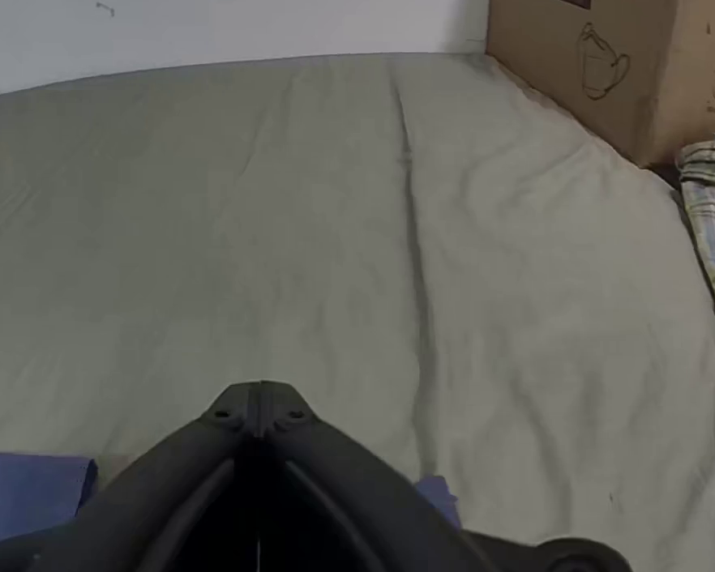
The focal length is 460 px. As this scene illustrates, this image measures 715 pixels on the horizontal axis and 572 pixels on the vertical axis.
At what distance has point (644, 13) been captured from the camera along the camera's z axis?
0.530 m

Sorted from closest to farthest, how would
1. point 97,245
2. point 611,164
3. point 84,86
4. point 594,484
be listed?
1. point 594,484
2. point 97,245
3. point 611,164
4. point 84,86

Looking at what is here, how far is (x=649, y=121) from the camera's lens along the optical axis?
0.590 meters

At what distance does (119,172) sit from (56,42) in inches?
23.93

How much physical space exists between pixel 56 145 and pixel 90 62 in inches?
16.39

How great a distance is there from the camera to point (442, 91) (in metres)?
0.794

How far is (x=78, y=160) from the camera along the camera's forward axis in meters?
0.560

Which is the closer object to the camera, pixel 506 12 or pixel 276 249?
pixel 276 249

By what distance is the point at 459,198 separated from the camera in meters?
0.525

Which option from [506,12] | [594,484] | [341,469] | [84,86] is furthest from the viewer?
[506,12]

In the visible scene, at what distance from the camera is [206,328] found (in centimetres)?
36.3

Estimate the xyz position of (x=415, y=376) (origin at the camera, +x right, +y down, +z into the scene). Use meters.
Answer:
(0.044, 0.068, 0.344)

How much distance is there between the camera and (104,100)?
75.0cm

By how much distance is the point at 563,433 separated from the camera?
0.312 metres

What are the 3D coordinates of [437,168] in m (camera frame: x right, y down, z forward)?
(0.105, -0.146, 0.574)

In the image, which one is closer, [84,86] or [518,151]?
[518,151]

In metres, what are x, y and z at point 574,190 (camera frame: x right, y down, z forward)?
(0.285, -0.110, 0.556)

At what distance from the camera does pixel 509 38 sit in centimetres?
92.8

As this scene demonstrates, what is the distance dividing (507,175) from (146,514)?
0.584 meters

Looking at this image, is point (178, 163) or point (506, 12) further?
point (506, 12)

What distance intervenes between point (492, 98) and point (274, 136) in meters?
0.421

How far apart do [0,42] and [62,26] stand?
18.1 cm

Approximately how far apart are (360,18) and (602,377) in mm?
925
